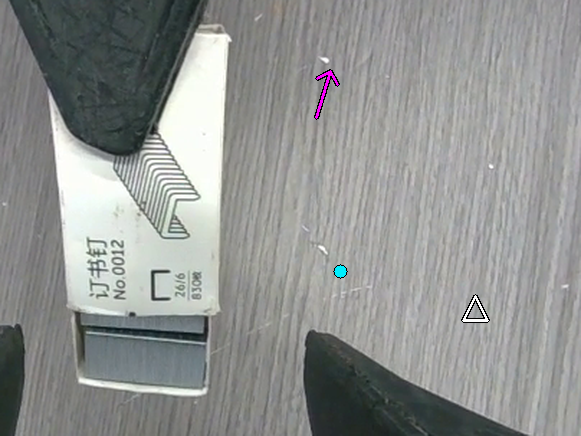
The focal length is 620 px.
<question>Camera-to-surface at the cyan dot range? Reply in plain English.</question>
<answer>Approximately 0.252 m.</answer>
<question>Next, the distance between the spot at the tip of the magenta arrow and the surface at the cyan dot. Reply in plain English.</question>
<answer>Around 0.082 m.</answer>
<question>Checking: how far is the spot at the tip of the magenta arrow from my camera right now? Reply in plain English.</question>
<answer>About 0.266 m from the camera.</answer>
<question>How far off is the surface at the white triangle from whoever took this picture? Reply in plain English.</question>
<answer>I'd estimate 0.252 m.</answer>
